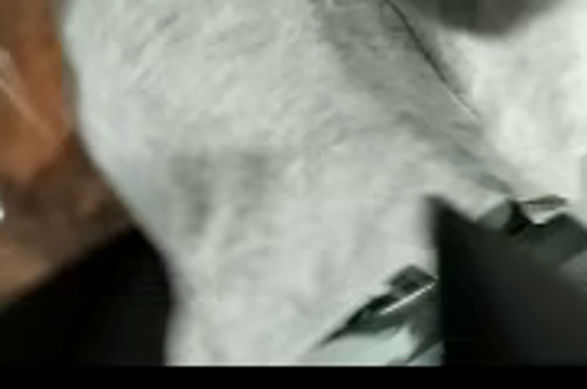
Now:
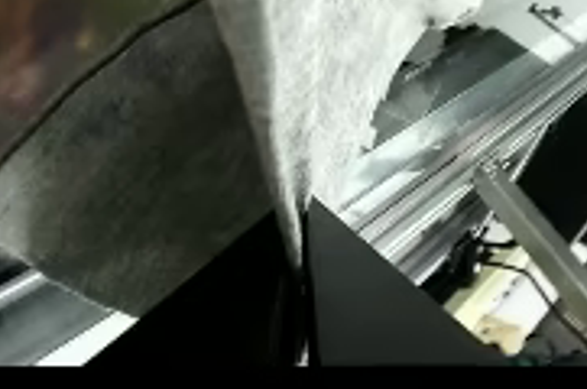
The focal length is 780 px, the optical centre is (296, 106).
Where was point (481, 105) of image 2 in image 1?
hidden
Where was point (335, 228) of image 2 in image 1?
on the gripper
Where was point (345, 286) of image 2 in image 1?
on the gripper
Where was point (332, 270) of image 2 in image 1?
on the gripper
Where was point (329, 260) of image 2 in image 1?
on the gripper
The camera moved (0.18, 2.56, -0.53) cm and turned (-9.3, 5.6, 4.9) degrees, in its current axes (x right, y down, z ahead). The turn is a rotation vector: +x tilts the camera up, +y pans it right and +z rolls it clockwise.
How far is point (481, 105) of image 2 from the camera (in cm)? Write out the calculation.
Match in image 1: hidden, so can't triangulate
Depth by eye ≈ 51.7 cm
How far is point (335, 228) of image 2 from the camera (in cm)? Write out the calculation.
Match in image 1: it moves with the camera, so can't triangulate
Depth by eye ≈ 14.6 cm
